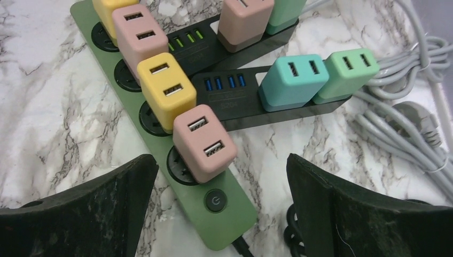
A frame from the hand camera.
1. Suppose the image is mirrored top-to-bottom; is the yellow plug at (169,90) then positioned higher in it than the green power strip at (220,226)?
no
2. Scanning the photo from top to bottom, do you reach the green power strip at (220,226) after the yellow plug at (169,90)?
yes
